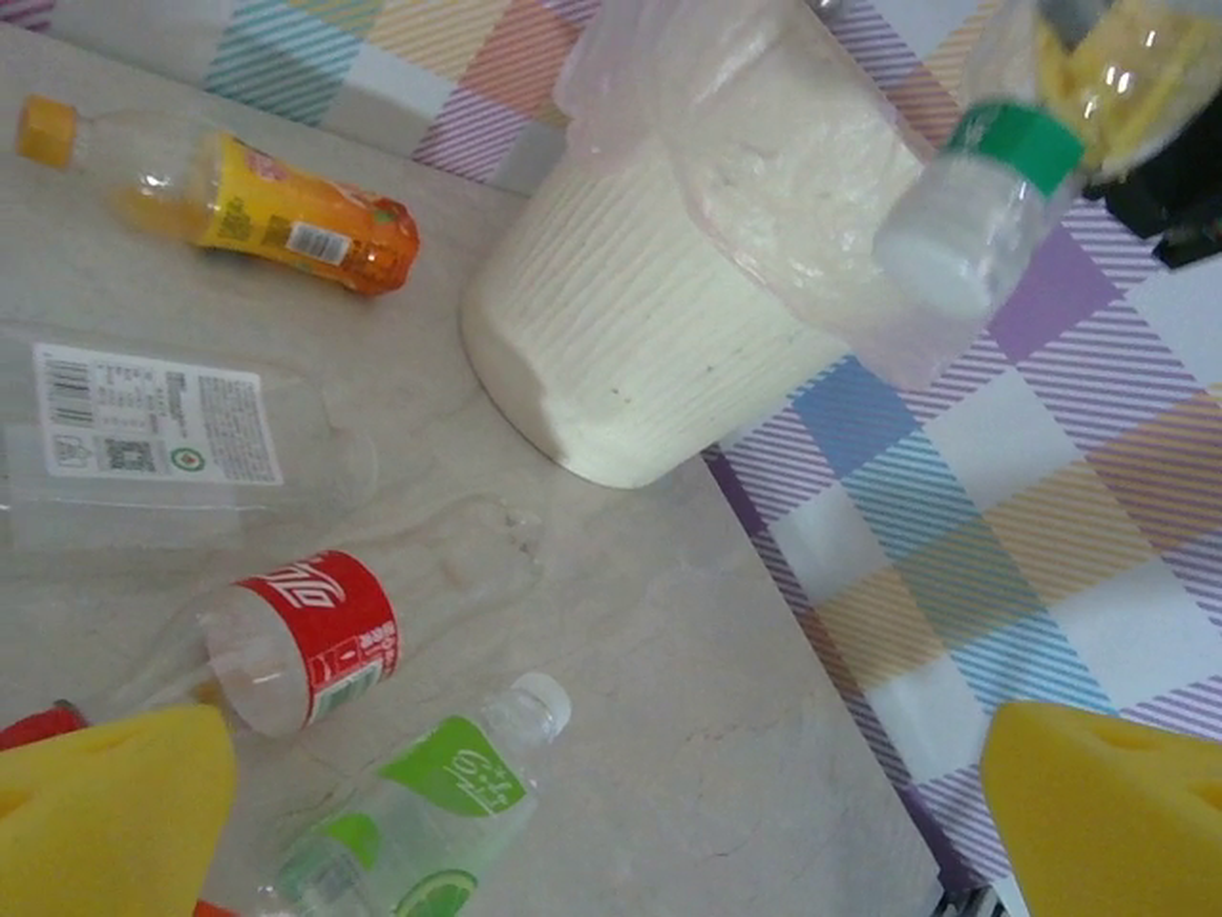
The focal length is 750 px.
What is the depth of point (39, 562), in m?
0.283
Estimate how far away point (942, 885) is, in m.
0.601
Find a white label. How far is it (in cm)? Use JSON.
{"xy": [163, 421], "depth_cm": 29.5}
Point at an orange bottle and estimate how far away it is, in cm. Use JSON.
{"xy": [287, 220], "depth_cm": 42.0}
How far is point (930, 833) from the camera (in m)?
0.642
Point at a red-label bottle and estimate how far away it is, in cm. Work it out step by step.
Position in the image: (302, 637)
Edge pixels: (249, 579), (302, 726)
Apparent span = √((302 - 249)² + (726 - 579)²) = 156 px
True span ≈ 5.8 cm
Distance = focal length × true span / apparent span = 750 × 5.8 / 156 = 27.9 cm
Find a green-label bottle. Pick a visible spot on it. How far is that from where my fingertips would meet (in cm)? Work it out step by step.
Where the fingertips would meet: at (606, 744), depth ≈ 9.3 cm
Green-label bottle: at (430, 812), depth ≈ 26.9 cm
Forward = object depth - fingertip depth = 26.9 - 9.3 = 17.6 cm
Right of the fingertips ≈ -6.2 cm
Down from the fingertips ≈ 9.2 cm
Straight-line distance = √(forward² + right² + down²) = √(17.6² + (-6.2)² + 9.2²) = 20.8 cm
